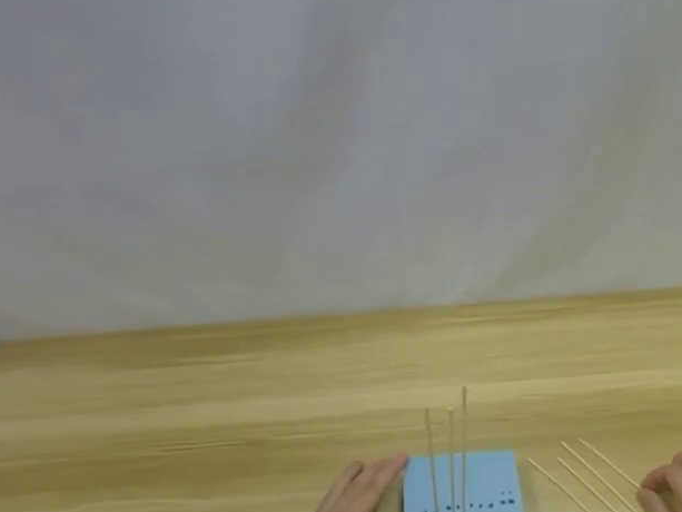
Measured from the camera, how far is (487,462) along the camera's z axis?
1.522 feet

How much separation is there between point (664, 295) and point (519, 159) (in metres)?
0.26

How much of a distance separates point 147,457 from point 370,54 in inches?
19.05

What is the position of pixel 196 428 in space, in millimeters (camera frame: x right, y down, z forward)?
(-149, 200, 609)

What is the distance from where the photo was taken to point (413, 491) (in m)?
0.46

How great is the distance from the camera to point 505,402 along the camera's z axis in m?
0.55

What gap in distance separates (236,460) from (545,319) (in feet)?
1.20

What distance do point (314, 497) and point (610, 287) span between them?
1.352 feet

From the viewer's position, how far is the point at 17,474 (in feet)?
1.97

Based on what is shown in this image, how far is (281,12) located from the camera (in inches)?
21.59

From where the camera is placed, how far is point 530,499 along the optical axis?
1.570 feet

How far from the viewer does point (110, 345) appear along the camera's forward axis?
0.72 metres

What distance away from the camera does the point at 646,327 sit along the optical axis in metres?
0.58

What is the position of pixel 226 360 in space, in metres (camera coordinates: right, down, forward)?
(-0.129, 0.134, 0.672)

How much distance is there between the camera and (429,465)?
0.47 metres

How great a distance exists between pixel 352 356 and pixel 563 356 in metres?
0.23

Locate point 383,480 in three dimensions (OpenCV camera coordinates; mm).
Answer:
(35, 212, 469)

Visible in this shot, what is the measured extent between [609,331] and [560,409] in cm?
12.2
